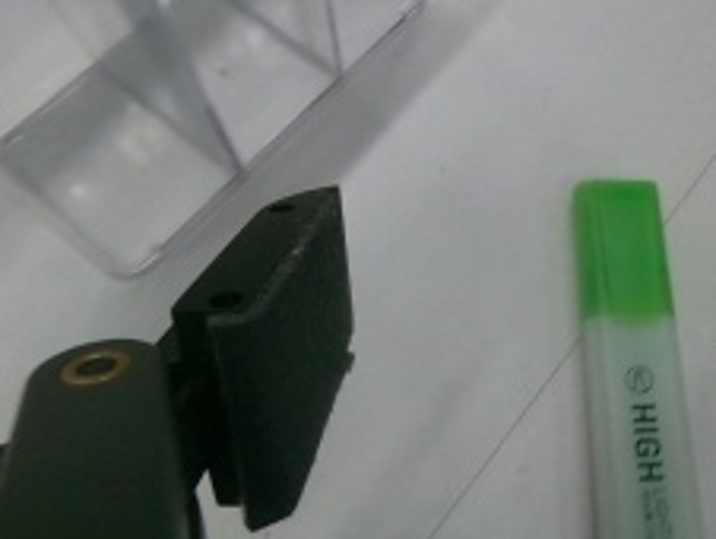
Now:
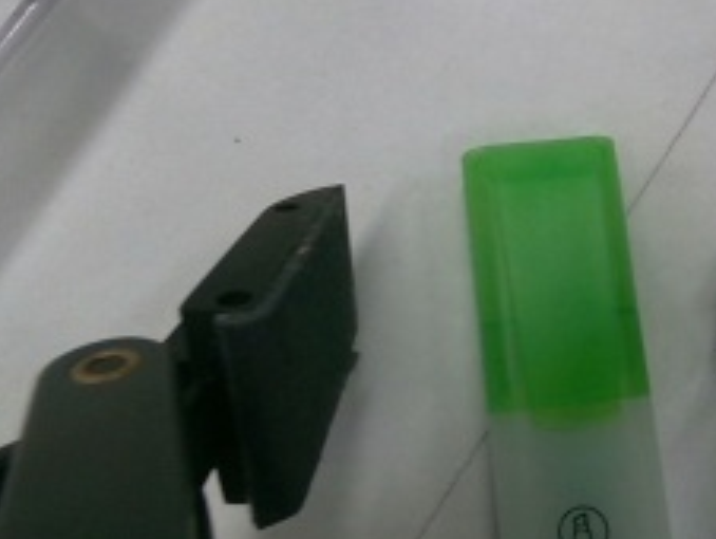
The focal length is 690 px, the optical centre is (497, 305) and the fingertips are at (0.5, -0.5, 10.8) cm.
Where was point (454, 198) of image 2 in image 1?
[561, 211]
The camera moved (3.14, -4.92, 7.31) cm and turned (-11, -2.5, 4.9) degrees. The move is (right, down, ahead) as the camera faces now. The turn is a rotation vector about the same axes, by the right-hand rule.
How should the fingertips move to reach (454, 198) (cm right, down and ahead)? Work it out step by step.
Match in image 1: (561, 211)
Lens distortion: small
Without the rotation = (561, 211) rotated by (11, 2.5, -4.9) degrees = (581, 63)
Shift in y = 63 - 198 = -135 px
Pixels from centre = 63 - 305 = -242 px
Depth = (focal length × move down - pixels from centre × move ahead) / shift = (690 × (-4.92) - (-242) × 7.31) / (-135) = (-3394.8 - (-1769.02)) / (-135) = -1625.78 / (-135) = 12.0 cm
Right of the camera = (x - centre x) × depth / focal length = (454 - 497) × 12.0 / 690 = -0.7 cm
Down from the camera = (y - centre y) × depth / focal length = (198 - 305) × 12.0 / 690 = -1.9 cm
From the fingertips = (right, down, depth) - fingertips = (-0.7, -1.9, 12.0) - (0.5, -0.5, 10.8) = (-1.2, -1.4, 1.2) cm
Between the fingers? no
